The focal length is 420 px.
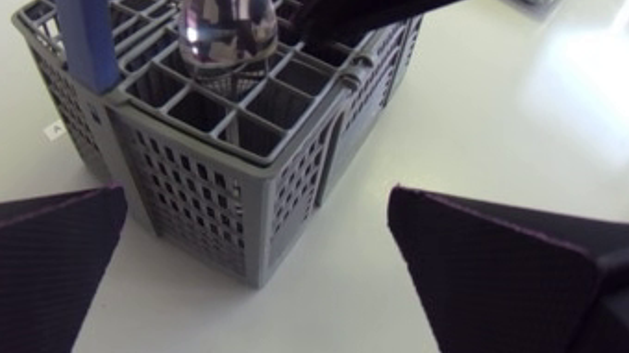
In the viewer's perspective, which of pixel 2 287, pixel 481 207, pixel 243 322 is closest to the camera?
pixel 2 287

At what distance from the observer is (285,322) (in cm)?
21.0

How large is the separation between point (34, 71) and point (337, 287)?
286 millimetres

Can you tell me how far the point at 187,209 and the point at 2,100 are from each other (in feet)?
0.727

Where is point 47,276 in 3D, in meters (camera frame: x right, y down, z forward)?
(-0.049, 0.022, 0.067)

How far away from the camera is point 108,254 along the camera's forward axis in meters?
0.097

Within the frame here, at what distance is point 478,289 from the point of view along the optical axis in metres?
0.080

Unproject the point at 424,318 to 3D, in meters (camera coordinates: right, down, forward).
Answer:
(0.061, 0.080, 0.218)

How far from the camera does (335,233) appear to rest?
24.2 cm

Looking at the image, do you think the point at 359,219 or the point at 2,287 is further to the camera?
the point at 359,219

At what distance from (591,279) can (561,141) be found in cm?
30.5

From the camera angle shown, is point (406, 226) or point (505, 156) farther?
point (505, 156)

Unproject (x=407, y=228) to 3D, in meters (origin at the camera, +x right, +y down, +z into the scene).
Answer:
(0.025, 0.014, 0.111)

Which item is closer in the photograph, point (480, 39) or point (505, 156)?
point (505, 156)

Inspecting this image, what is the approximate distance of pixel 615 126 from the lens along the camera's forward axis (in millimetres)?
324

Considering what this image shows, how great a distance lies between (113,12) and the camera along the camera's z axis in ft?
0.502

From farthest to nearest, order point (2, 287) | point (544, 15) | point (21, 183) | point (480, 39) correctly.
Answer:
point (544, 15) → point (480, 39) → point (21, 183) → point (2, 287)

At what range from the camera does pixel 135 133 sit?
13.4 centimetres

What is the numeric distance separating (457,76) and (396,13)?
0.260 metres

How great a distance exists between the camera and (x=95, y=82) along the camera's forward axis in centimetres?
12.0

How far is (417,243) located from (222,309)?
0.446 feet

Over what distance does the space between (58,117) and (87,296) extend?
0.229 meters

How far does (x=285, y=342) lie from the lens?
0.204 metres
